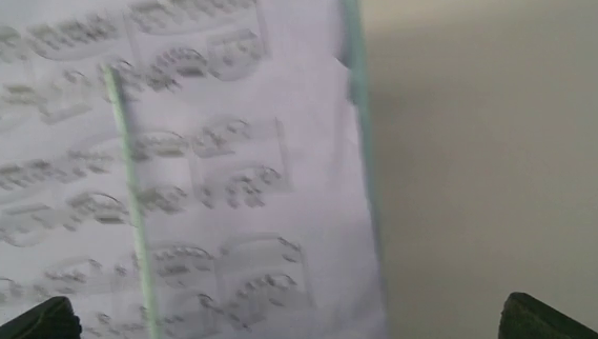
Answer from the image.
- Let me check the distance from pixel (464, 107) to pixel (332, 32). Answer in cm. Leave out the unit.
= 23.3
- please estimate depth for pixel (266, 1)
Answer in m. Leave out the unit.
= 0.149
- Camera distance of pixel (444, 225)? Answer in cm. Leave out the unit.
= 36.8
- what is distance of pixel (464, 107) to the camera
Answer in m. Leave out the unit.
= 0.352
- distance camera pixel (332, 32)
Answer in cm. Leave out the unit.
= 14.9
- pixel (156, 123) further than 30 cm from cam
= No
